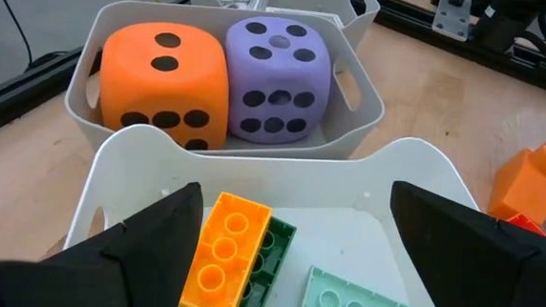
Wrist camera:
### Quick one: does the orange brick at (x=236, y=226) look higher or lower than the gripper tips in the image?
In the image, the orange brick at (x=236, y=226) appears lower than the gripper tips.

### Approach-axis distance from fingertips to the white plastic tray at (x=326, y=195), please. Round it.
To be level with the white plastic tray at (x=326, y=195), the gripper must still advance 0.10 metres.

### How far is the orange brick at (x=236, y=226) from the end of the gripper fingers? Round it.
The separation between the fingertips and the orange brick at (x=236, y=226) measures 0.07 metres.

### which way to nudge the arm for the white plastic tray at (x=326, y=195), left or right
The white plastic tray at (x=326, y=195) lies to the gripper's right.

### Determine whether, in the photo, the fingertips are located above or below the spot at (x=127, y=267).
In the photo, the fingertips are above the spot at (x=127, y=267).

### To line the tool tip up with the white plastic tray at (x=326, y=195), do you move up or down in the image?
In the gripper's camera frame, the direction toward the white plastic tray at (x=326, y=195) is down.

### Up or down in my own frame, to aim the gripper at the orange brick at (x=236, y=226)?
For pointing at the orange brick at (x=236, y=226), the required vertical shift in the gripper's frame is down.

